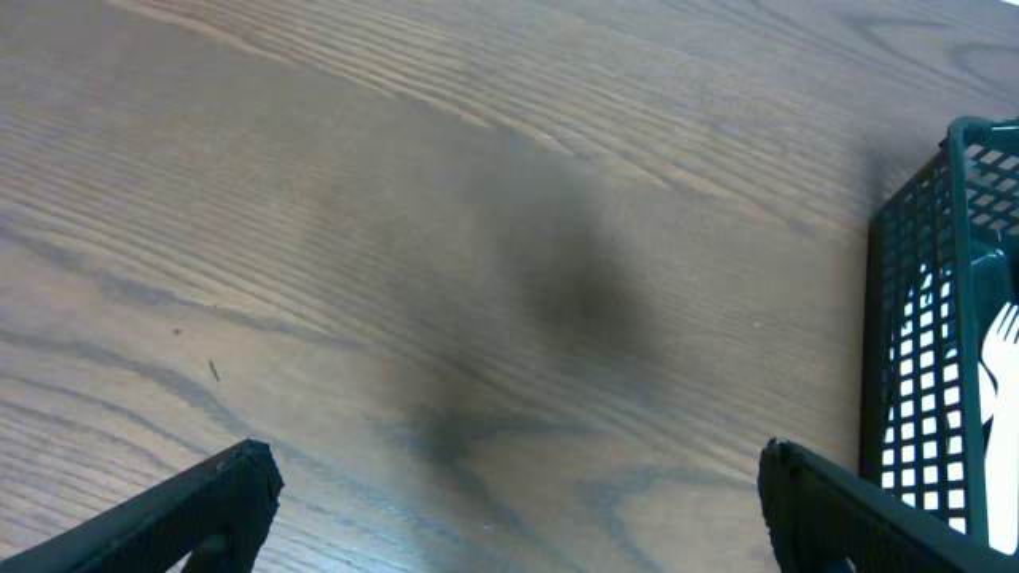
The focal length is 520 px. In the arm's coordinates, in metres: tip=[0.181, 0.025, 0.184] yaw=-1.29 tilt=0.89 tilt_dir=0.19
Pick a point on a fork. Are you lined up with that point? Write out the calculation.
Fork: pixel (995, 349)
Spot straight below the gripper: (470, 505)
Gap right in the image ≈ 0.338 m
Gap up in the image ≈ 0.097 m
Image right, in the arm's axes = (cos(yaw), sin(yaw)) = (cos(-1.29), sin(-1.29)) = (0.277, -0.961)
Image up, in the arm's axes = (-sin(yaw), cos(yaw)) = (0.961, 0.277)
Move = gap right × image right + gap up × image up = 0.338 × (0.277, -0.961) + 0.097 × (0.961, 0.277) = (0.187, -0.298) m
Goal = tip + move = (0.181, 0.025) + (0.187, -0.298) = (0.368, -0.273) m
Length of the move = √(0.187² + (-0.298)²) = 0.352 m
Lined up (within 0.02 m)? 0.352 ≥ 0.02, so no
